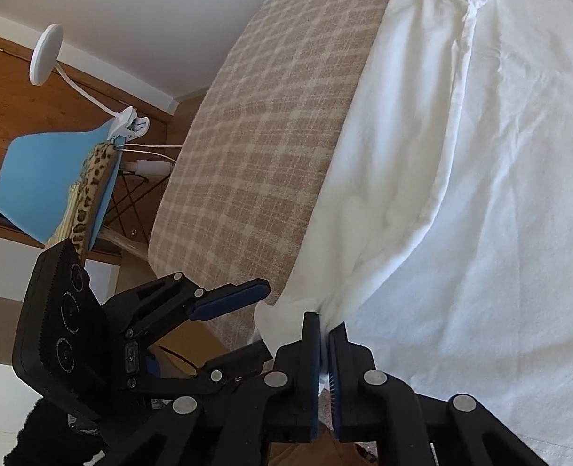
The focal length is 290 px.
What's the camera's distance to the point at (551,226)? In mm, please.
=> Roughly 102 millimetres
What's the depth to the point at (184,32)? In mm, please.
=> Roughly 801 millimetres
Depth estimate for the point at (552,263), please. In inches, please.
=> Roughly 4 inches
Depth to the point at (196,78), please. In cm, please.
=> Roughly 117 centimetres
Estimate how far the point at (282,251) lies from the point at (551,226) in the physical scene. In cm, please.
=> Roughly 18 centimetres
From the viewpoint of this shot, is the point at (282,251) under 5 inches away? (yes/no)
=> No
